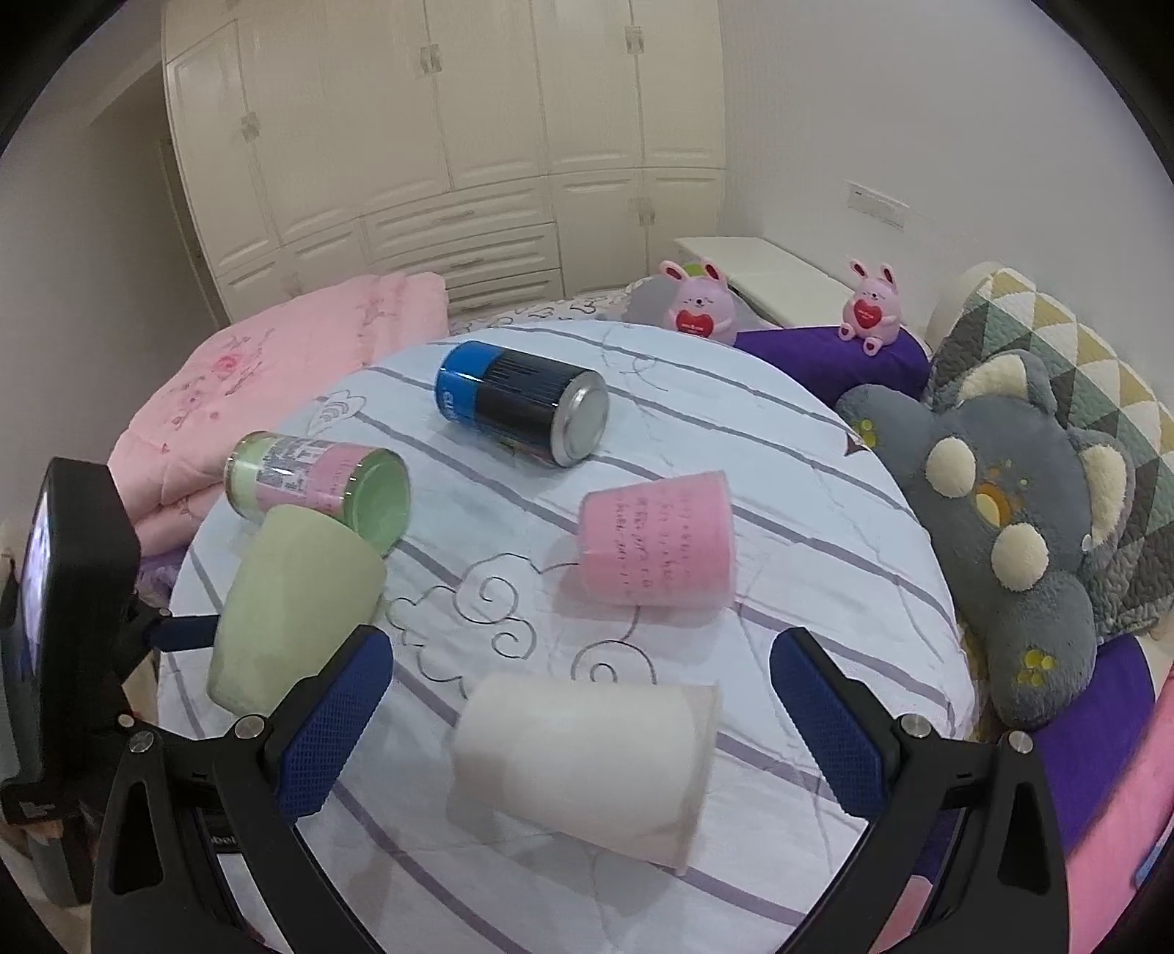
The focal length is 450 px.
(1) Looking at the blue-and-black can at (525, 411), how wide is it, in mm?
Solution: Approx. 62 millimeters
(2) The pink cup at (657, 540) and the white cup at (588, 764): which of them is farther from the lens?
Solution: The pink cup
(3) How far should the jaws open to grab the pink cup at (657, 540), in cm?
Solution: Approx. 6.7 centimeters
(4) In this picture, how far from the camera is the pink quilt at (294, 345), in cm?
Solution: Approx. 93.0 centimeters
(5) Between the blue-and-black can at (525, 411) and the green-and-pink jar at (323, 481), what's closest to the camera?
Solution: The green-and-pink jar
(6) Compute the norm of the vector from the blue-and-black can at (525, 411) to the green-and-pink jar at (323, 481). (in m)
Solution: Approx. 0.125 meters
